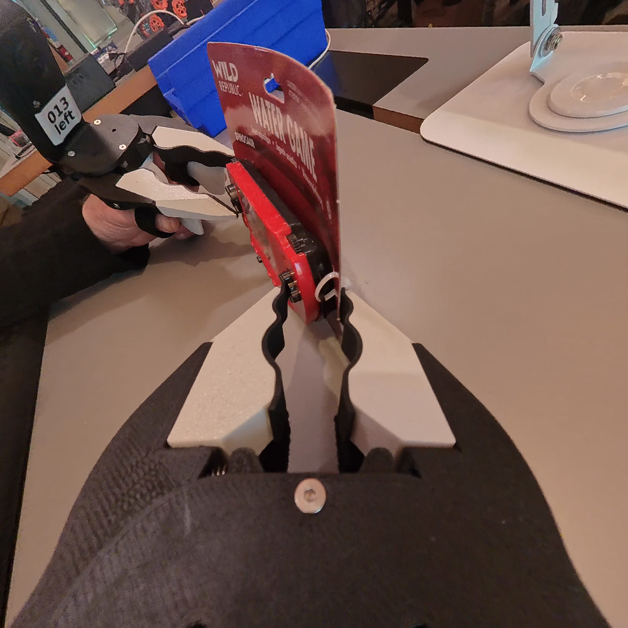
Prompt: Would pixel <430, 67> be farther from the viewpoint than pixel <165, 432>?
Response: yes

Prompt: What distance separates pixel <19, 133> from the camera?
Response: approx. 63.8 centimeters

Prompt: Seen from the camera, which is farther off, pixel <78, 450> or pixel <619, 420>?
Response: pixel <78, 450>

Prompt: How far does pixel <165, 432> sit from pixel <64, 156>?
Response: approx. 29.5 centimeters

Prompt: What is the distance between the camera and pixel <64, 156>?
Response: approx. 22.8 centimeters

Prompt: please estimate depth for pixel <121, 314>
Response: approx. 31.6 centimeters

